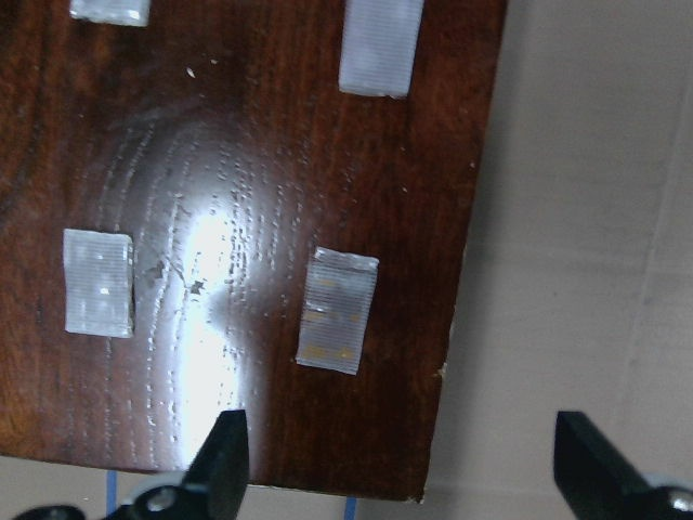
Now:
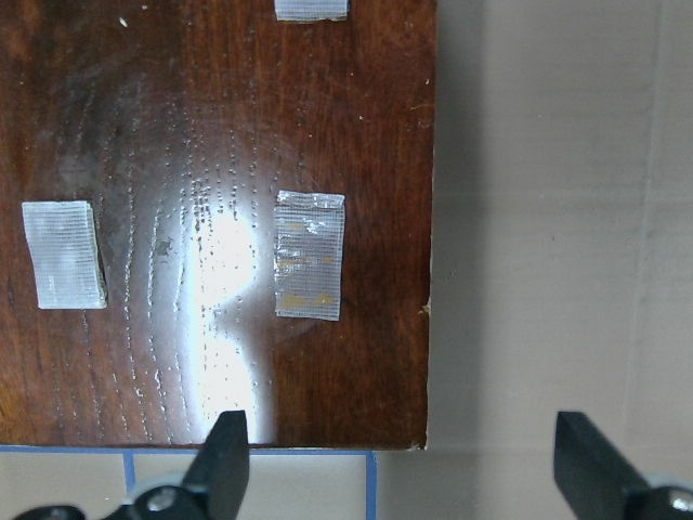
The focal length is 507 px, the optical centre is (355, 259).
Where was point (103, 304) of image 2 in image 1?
[129, 334]
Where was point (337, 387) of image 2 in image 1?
[346, 438]
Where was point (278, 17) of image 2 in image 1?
[341, 88]
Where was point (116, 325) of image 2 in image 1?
[139, 355]
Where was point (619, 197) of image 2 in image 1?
[622, 264]
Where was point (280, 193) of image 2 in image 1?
[318, 250]
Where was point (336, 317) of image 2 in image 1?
[353, 372]
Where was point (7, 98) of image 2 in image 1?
[63, 126]
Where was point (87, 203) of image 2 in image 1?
[128, 236]
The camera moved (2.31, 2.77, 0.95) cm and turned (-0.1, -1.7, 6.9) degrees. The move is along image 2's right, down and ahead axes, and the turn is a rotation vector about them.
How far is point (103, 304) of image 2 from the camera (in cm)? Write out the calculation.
Same point in image 1: (129, 334)
Lens distortion: small
Corrected for the turn = (129, 334) rotated by (0.1, 1.7, -6.9) degrees = (157, 358)
Disparity in x = 157 - 103 = 54 px
Pixels from centre = 157 - 355 = -198 px
Depth = (focal length × move right - pixels from centre × move ahead) / disparity = (507 × 2.31 - (-198) × 0.95) / 54 = (1171.17 - (-188.1)) / 54 = 1359.27 / 54 = 25.2 cm
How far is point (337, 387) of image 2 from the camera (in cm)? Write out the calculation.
Same point in image 1: (346, 438)
Lens distortion: small
Corrected for the turn = (346, 438) rotated by (0.1, 1.7, -6.9) degrees = (383, 436)
Disparity in y = 436 - 387 = 49 px
Pixels from centre = 436 - 259 = 177 px
Depth = (focal length × move down - pixels from centre × move ahead) / disparity = (507 × 2.77 - 177 × 0.95) / 49 = (1404.39 - 168.15) / 49 = 1236.24 / 49 = 25.2 cm
